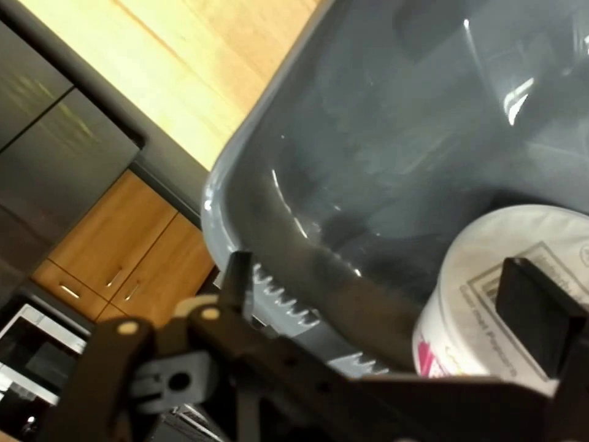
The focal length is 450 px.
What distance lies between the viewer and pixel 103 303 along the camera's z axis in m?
1.852

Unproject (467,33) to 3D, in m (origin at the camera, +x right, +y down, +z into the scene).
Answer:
(0.062, -0.067, 0.162)

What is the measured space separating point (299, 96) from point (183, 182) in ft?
6.238

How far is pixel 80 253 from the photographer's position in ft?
6.032

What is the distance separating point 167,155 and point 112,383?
1937 mm

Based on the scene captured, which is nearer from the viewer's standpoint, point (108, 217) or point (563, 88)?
point (563, 88)

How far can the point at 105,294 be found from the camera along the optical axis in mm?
1860

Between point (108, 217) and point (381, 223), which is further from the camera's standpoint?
point (108, 217)

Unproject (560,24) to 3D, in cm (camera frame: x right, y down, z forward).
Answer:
(8.7, -6.4, 14.7)

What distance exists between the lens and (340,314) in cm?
23.7

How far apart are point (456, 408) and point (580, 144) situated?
13.3cm

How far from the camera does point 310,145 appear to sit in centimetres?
22.6

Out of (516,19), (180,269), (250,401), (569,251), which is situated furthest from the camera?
(180,269)

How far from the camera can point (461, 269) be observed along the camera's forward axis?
0.173 m

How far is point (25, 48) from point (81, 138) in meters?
0.407

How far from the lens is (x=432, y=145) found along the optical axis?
0.671ft

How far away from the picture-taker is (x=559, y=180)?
18.8 cm

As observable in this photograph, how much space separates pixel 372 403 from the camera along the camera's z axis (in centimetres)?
7.8

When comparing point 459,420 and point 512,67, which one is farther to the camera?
point 512,67

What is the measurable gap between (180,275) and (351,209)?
189.4 centimetres

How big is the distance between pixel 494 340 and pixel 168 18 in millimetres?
208

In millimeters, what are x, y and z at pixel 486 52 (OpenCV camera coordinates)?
(70, -62, 165)

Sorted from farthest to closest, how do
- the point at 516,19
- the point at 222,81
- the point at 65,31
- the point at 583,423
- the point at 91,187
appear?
the point at 91,187
the point at 65,31
the point at 222,81
the point at 516,19
the point at 583,423
